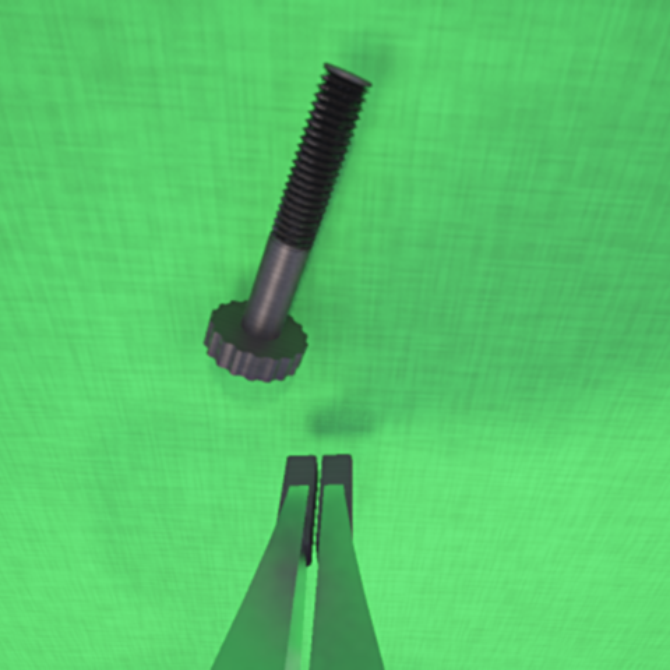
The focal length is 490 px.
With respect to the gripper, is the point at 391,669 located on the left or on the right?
Confirmed: right.
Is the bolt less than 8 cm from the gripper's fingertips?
Yep
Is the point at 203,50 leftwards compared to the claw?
Yep
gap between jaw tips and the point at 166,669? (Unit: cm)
roughly 13.1 cm
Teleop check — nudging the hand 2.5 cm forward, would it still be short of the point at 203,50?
Nope
